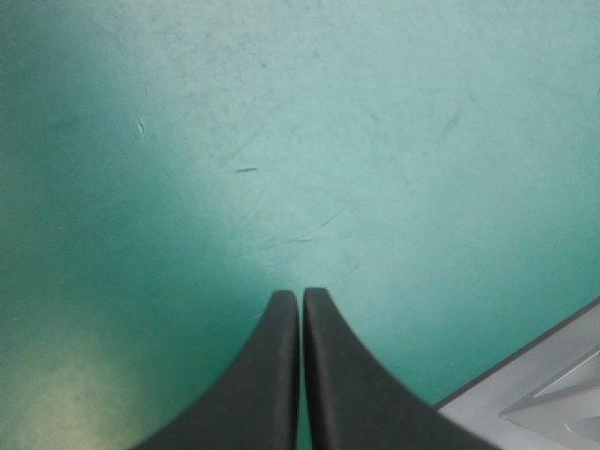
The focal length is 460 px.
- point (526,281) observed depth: 20.9 centimeters
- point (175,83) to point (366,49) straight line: 9.2 centimeters
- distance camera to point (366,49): 22.5 centimeters
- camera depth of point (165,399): 18.9 centimeters
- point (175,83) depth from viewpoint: 21.5 centimeters
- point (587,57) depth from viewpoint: 23.3 centimeters
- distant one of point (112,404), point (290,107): point (290,107)
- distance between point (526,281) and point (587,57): 11.8 centimeters
